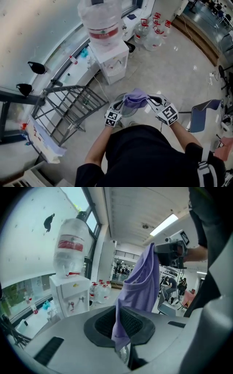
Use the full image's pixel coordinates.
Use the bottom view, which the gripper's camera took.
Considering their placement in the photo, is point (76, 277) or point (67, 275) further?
point (76, 277)

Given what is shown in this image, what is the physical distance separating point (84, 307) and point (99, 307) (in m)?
0.834

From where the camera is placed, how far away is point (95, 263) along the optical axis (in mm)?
1800

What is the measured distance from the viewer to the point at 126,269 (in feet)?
19.040

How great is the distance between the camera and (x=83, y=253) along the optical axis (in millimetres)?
388

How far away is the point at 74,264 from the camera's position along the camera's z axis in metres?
0.338

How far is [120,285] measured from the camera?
289.2 centimetres

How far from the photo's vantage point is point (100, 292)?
4.418 feet

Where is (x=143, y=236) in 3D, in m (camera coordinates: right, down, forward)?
(1.260, -2.087, 2.107)

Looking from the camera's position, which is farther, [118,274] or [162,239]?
[118,274]

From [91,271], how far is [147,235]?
290.9 cm

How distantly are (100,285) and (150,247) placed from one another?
1399mm

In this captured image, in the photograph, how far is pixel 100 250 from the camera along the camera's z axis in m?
1.723

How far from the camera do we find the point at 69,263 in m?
0.300

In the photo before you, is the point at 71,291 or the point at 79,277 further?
the point at 79,277

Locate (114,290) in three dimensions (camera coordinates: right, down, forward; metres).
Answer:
(-0.159, 0.500, 2.428)

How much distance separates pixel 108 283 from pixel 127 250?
4995mm

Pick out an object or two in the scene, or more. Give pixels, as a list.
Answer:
- cloth [140,285]
